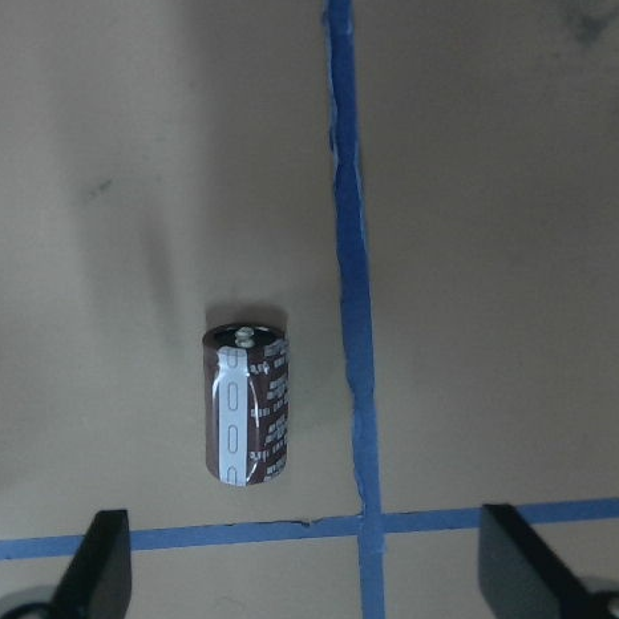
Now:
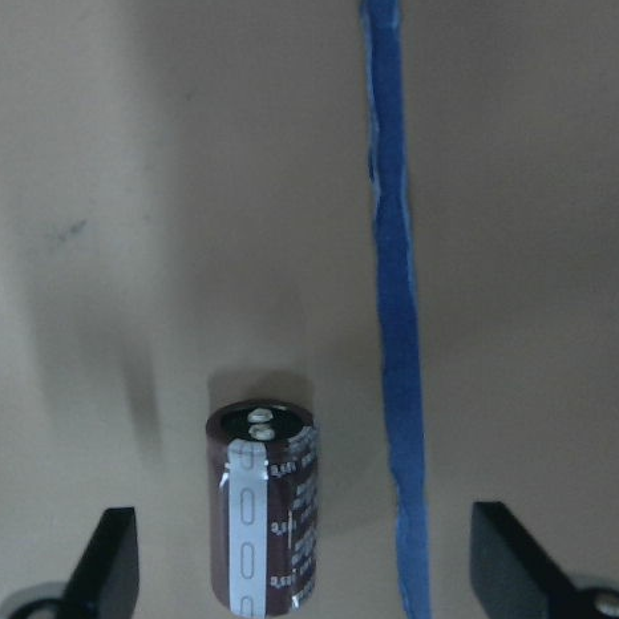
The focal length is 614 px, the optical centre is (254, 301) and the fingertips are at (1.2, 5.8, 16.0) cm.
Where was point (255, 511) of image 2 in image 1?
[238, 400]
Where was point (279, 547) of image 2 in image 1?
[256, 428]
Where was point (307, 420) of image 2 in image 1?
[280, 335]
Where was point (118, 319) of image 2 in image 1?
[136, 257]
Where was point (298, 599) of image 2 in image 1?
[271, 471]
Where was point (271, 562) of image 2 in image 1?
[250, 440]
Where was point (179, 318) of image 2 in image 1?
[183, 257]
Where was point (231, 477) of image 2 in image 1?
[221, 374]
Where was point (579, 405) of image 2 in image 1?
[494, 332]
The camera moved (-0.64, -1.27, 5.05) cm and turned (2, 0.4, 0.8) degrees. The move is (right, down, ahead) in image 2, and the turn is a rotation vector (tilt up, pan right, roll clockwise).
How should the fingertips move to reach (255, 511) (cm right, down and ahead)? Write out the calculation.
Same point in image 1: (238, 400)
Lens distortion: small
Corrected for the turn = (238, 400) rotated by (-2, -0.4, -0.8) degrees = (235, 422)
Shift in y = 422 - 511 = -89 px
Pixels from centre = 422 - 301 = 121 px
Depth = (focal length × move down - pixels from centre × move ahead) / shift = (614 × (-1.27) - 121 × 5.05) / (-89) = (-779.78 - 611.05) / (-89) = -1390.83 / (-89) = 15.6 cm
Right of the camera = (x - centre x) × depth / focal length = (255 - 254) × 15.6 / 614 = 0.0 cm
Down from the camera = (y - centre y) × depth / focal length = (511 - 301) × 15.6 / 614 = 5.3 cm
From the fingertips = (right, down, depth) - fingertips = (0.0, 5.3, 15.6) - (1.2, 5.8, 16.0) = (-1.2, -0.5, -0.4) cm
Between the fingers? yes
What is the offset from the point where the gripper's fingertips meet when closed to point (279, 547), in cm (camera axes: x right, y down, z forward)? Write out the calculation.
Same point in image 1: (256, 428)
Lens distortion: small
Corrected for the turn = (256, 428) rotated by (-2, -0.4, -0.8) degrees = (254, 451)
Shift in y = 451 - 547 = -96 px
Pixels from centre = 451 - 301 = 150 px
Depth = (focal length × move down - pixels from centre × move ahead) / shift = (614 × (-1.27) - 150 × 5.05) / (-96) = (-779.78 - 757.5) / (-96) = -1537.28 / (-96) = 16.0 cm
Right of the camera = (x - centre x) × depth / focal length = (279 - 254) × 16.0 / 614 = 0.7 cm
Down from the camera = (y - centre y) × depth / focal length = (547 - 301) × 16.0 / 614 = 6.4 cm
From the fingertips = (right, down, depth) - fingertips = (0.7, 6.4, 16.0) - (1.2, 5.8, 16.0) = (-0.5, 0.6, 0.0) cm
Between the fingers? yes
